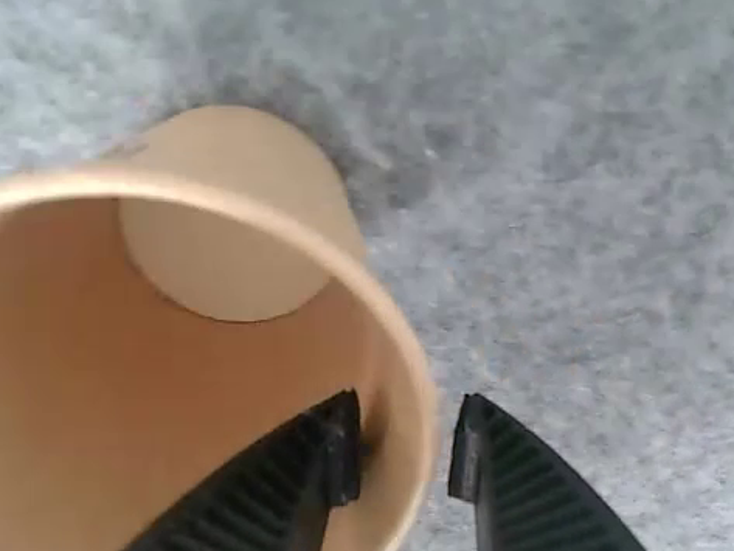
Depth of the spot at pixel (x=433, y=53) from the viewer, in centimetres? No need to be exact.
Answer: 15 centimetres.
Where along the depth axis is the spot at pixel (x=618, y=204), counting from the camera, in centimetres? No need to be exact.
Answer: 16 centimetres.
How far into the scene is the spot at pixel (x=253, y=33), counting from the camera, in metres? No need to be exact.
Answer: 0.15 metres.
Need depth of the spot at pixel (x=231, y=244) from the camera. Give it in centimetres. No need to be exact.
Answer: 18 centimetres.
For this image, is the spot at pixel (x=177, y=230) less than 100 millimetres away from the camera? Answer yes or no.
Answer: No.
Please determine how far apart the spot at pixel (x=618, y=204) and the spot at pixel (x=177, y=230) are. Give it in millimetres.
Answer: 106 millimetres.
